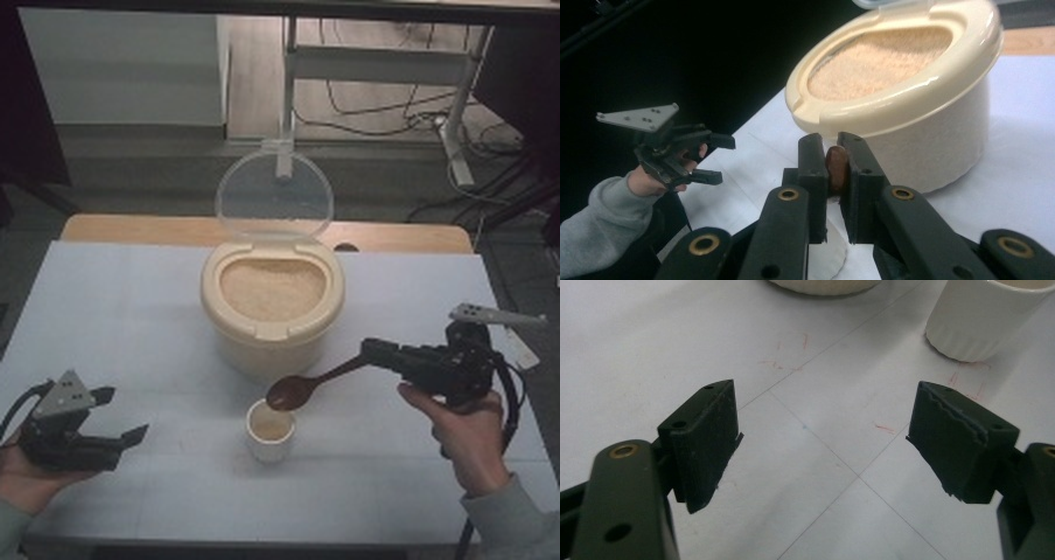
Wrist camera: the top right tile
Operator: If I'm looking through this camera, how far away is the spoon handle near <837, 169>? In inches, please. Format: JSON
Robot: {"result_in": 3.6}
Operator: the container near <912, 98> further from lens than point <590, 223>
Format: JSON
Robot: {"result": false}
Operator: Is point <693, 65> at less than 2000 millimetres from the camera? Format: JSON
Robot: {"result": true}
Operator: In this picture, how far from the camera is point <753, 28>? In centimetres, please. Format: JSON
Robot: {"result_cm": 121.6}
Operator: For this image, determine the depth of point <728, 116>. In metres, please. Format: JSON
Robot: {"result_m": 1.289}
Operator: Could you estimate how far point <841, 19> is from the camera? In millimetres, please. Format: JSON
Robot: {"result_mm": 1475}
